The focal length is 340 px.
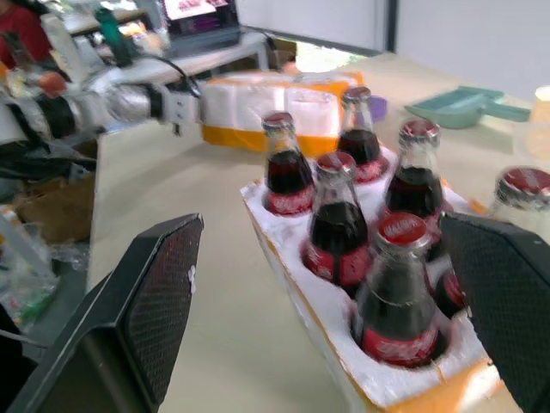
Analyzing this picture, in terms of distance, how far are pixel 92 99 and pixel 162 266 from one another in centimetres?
51.1

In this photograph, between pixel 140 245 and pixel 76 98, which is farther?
pixel 76 98

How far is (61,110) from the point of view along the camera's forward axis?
1.523 feet

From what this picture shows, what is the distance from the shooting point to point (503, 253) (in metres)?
0.073

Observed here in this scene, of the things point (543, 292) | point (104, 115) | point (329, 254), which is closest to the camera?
point (543, 292)

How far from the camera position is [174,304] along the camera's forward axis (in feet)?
0.252

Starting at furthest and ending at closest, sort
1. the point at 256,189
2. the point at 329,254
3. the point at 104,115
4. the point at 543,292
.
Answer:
the point at 104,115 → the point at 256,189 → the point at 329,254 → the point at 543,292

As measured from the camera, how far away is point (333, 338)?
21.3 centimetres

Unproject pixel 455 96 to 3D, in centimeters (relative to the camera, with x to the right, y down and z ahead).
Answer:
(34.2, -20.3, 62.3)

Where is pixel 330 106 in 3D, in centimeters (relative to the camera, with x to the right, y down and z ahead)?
(8.8, -14.7, 49.9)

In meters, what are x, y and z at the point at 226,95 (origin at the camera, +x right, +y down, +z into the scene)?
(-0.072, -0.180, 0.552)

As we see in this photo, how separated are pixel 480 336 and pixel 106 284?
0.281 feet

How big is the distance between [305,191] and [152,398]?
265 millimetres

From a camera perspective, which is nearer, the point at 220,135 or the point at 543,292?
the point at 543,292

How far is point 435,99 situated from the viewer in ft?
2.038

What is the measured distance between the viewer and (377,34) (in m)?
1.016

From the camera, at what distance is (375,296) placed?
0.615 ft

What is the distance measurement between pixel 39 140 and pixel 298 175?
15.05 inches

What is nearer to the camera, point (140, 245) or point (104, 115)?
point (140, 245)

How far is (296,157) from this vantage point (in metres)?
0.312

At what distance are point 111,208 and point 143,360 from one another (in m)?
0.552

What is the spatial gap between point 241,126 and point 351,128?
26.1 cm

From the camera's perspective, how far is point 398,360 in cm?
19.6
